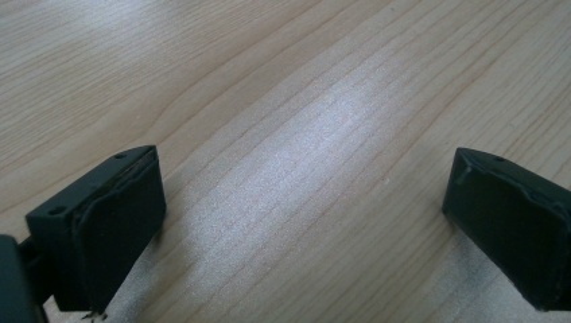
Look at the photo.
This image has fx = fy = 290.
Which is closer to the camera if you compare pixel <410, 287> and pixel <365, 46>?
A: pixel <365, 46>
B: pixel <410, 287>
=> B
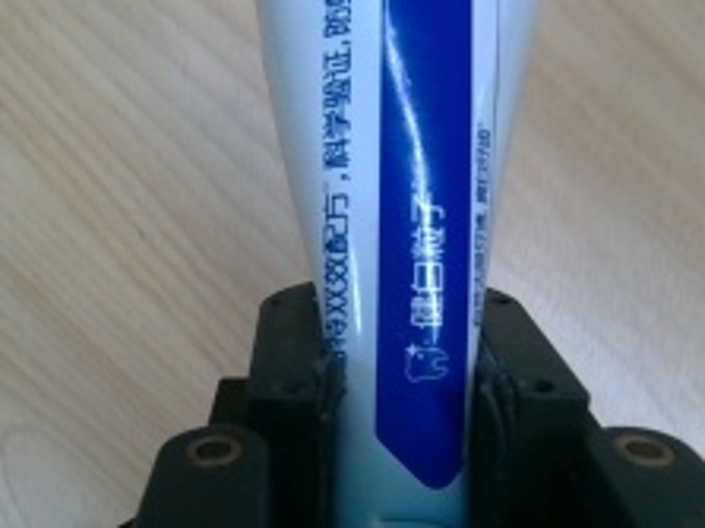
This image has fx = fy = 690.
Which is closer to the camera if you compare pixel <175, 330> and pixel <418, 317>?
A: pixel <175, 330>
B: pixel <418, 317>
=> B
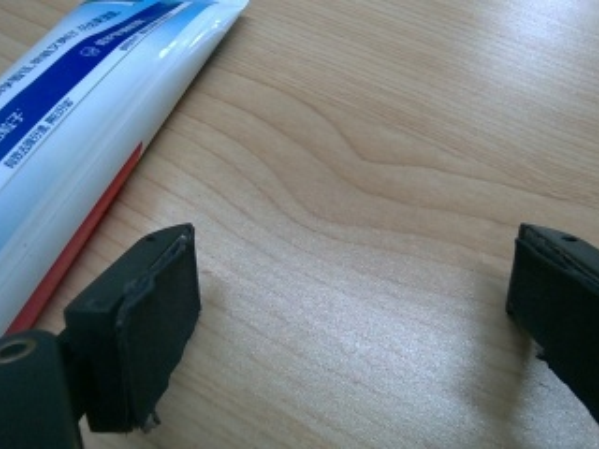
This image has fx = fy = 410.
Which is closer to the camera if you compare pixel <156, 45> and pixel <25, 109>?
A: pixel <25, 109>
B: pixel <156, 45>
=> A
